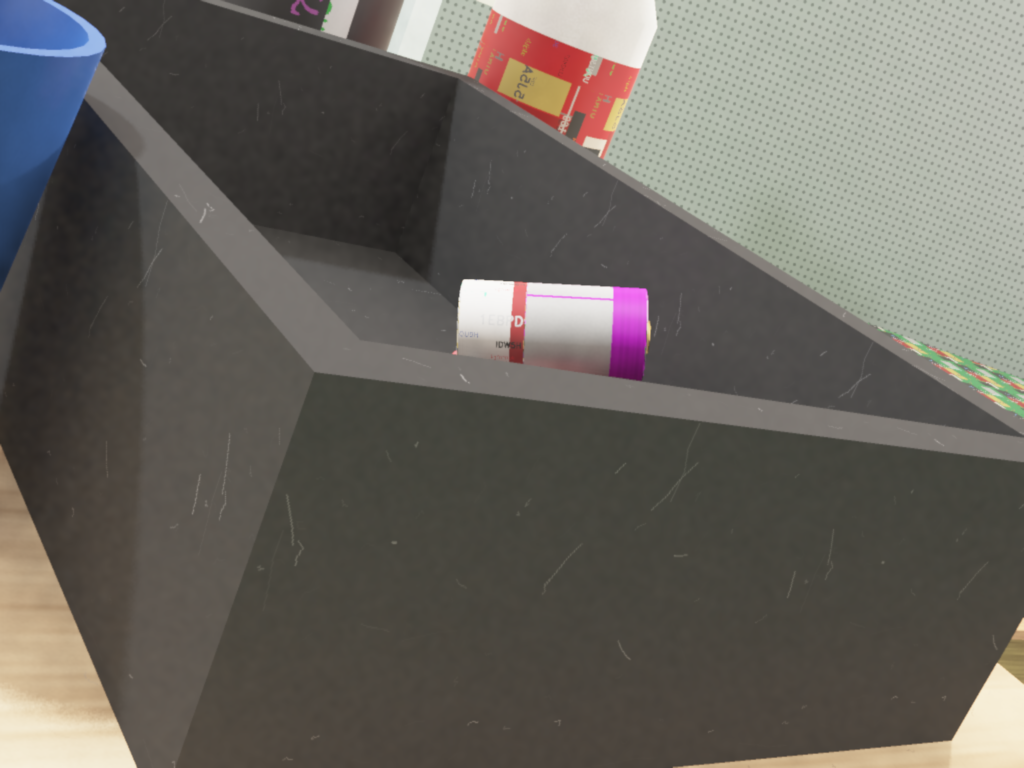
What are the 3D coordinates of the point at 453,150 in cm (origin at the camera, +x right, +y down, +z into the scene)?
(-2.2, -8.7, 49.2)

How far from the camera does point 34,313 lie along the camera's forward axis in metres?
0.268

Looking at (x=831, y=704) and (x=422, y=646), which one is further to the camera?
(x=831, y=704)

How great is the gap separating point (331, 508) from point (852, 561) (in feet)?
0.389

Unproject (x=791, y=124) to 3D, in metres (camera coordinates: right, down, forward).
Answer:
(0.832, -0.773, 3.919)

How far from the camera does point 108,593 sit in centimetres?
22.0

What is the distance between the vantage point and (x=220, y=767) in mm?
197

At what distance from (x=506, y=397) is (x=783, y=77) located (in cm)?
386.6

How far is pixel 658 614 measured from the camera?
234mm

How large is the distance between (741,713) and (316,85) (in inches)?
11.44

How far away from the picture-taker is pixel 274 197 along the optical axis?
480 millimetres

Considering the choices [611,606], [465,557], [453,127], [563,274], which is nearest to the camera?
[465,557]

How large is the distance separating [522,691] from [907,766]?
0.385 ft

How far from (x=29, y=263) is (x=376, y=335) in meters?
0.156

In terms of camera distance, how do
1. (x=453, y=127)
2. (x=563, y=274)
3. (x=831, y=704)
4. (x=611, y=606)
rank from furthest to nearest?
1. (x=453, y=127)
2. (x=563, y=274)
3. (x=831, y=704)
4. (x=611, y=606)

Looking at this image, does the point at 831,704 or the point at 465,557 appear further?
the point at 831,704

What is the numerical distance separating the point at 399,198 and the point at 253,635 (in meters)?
0.336

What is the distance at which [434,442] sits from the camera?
7.41 inches

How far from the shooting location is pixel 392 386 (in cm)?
17.9

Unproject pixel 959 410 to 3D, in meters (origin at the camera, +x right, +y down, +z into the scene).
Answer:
(0.105, 0.006, 0.309)

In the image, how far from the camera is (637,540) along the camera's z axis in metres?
0.221

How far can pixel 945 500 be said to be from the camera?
0.264 metres
